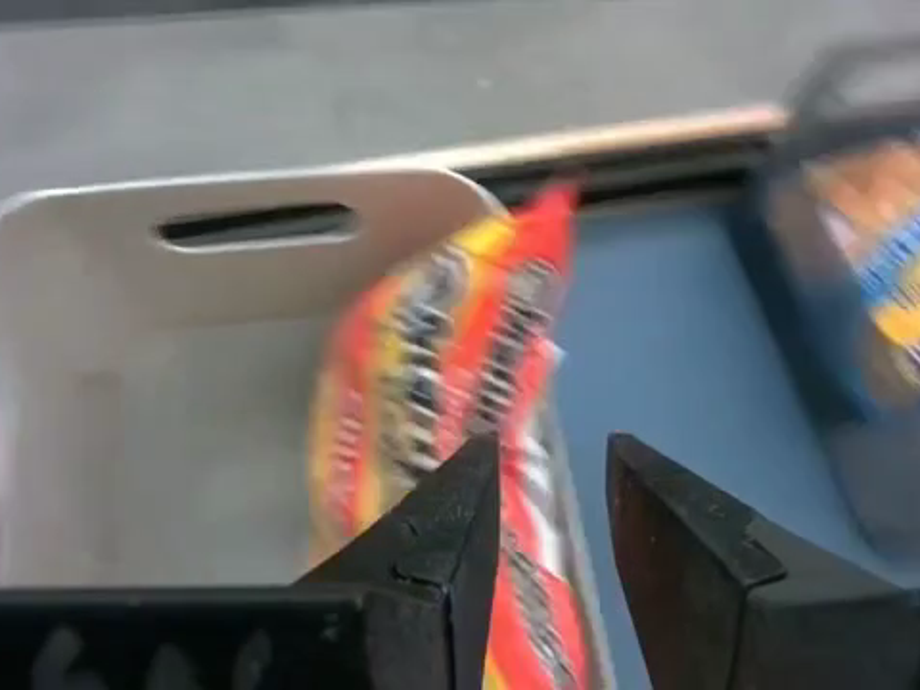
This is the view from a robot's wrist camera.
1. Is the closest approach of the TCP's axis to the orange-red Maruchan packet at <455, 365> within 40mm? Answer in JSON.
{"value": true}
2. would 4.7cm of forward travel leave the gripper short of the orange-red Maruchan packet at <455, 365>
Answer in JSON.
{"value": false}
